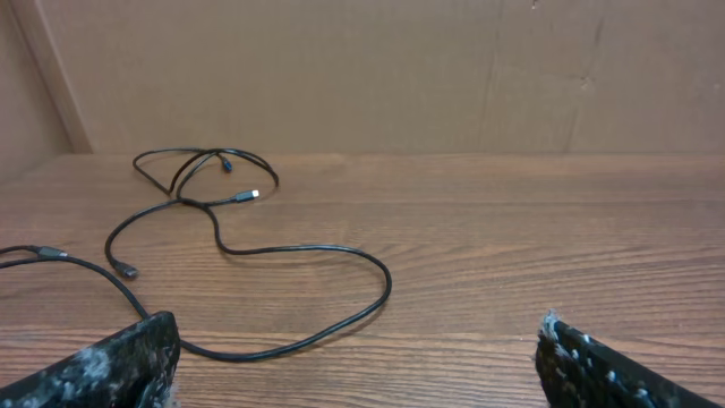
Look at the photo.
How far off is pixel column 377, row 137 from pixel column 554, row 315 (cm)? -> 38.7cm
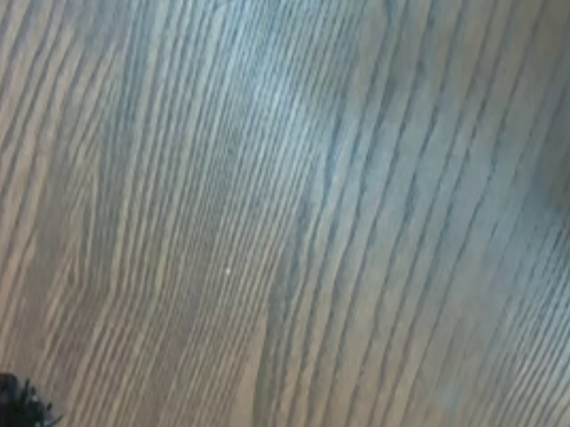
How far off is pixel column 460, row 147 from pixel column 73, row 105 (cm)? -> 16.7cm
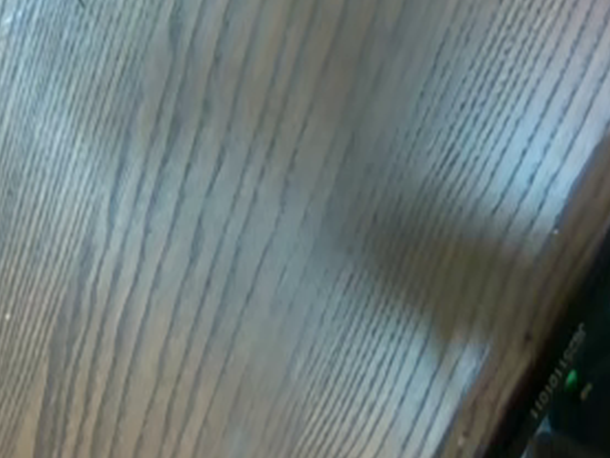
How far off is pixel column 5, row 144 from pixel column 503, row 186 (cm)? -> 20.7cm
